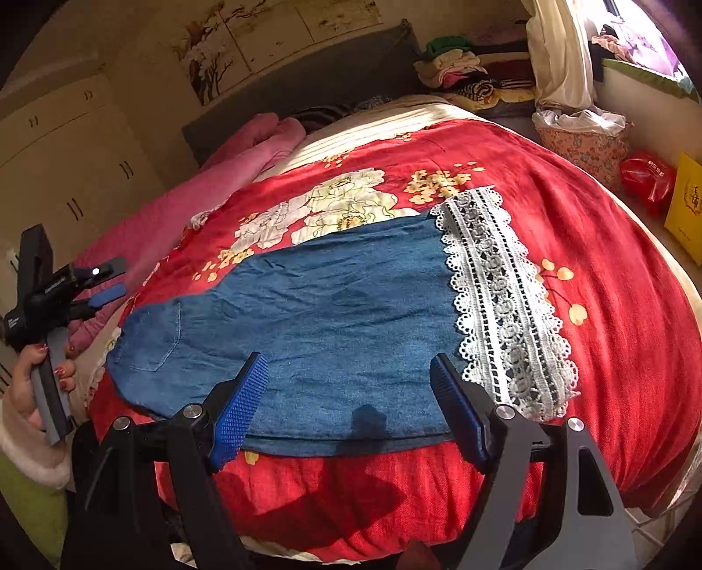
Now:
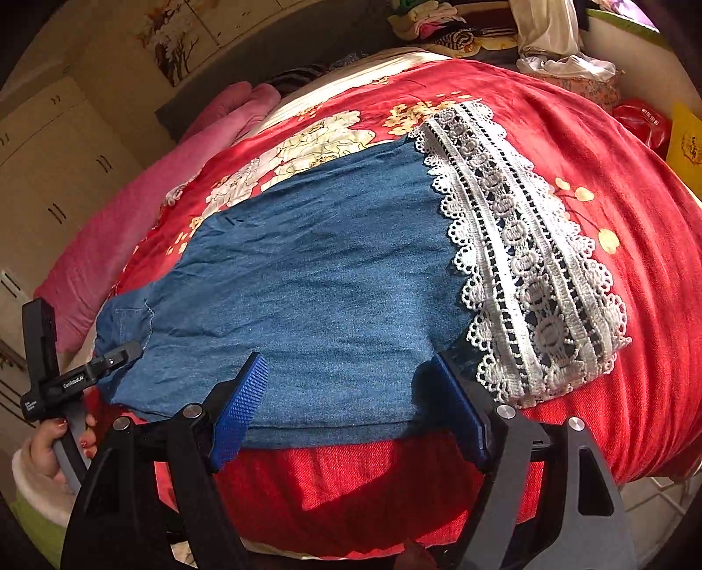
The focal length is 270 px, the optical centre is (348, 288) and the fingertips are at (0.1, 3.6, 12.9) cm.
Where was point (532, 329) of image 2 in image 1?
[510, 380]
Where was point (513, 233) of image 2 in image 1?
[503, 308]
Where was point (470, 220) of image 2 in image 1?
[472, 294]
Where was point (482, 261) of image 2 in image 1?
[478, 325]
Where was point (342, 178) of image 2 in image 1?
[371, 243]
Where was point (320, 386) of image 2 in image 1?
[340, 408]
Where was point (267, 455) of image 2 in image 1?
[295, 462]
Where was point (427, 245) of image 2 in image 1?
[437, 311]
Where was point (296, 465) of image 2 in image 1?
[316, 472]
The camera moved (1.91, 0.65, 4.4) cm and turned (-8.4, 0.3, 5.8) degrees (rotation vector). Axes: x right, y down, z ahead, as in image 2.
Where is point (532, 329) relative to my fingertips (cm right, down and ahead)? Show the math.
Match in image 1: (510, 380)
Lens distortion: too large to triangulate
Depth by eye ≈ 9.0 cm
Right of the camera ≈ 7.4 cm
Down from the camera ≈ 1.6 cm
From the fingertips = (right, down, depth) − fingertips = (7.4, 1.6, 9.0) − (0.1, 3.6, 12.9) = (7.3, -2.0, -3.9) cm
Would closing now pinch that exact spot? no
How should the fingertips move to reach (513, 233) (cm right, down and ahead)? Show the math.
Match in image 1: (503, 308)
Lens distortion: too large to triangulate
Depth by eye ≈ 11.4 cm
Right of the camera ≈ 8.2 cm
Down from the camera ≈ -2.7 cm
From the fingertips = (right, down, depth) − fingertips = (8.2, -2.7, 11.4) − (0.1, 3.6, 12.9) = (8.1, -6.3, -1.5) cm
Would closing now pinch that exact spot? no
